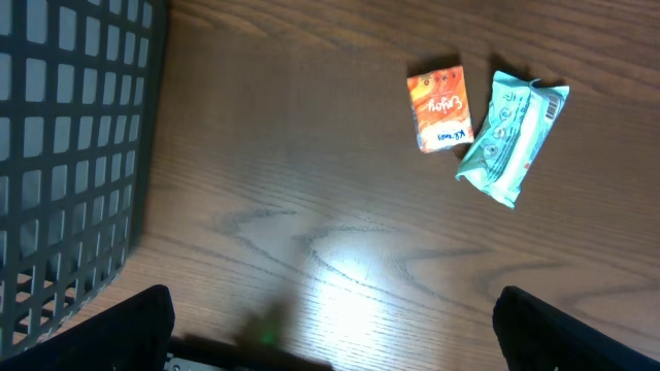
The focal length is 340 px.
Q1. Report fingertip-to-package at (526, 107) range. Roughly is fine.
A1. 31 centimetres

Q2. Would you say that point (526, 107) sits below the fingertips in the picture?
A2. no

